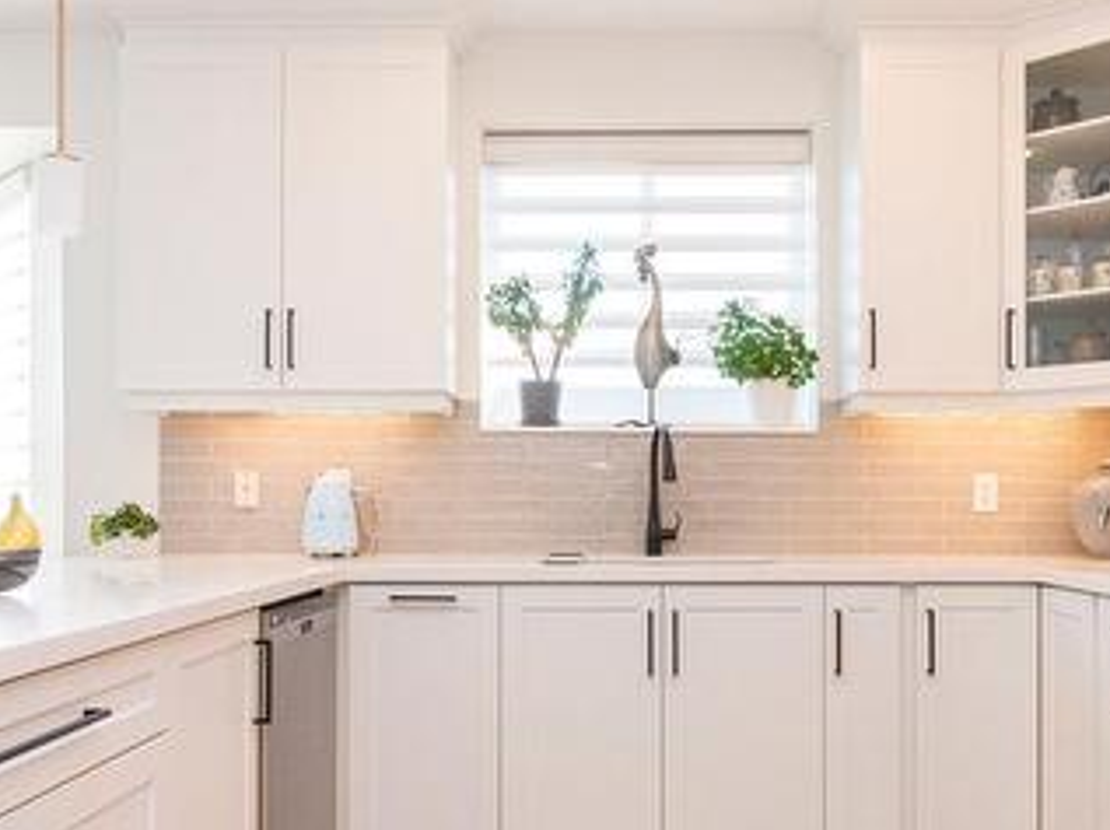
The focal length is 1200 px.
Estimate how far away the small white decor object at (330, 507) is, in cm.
339.6
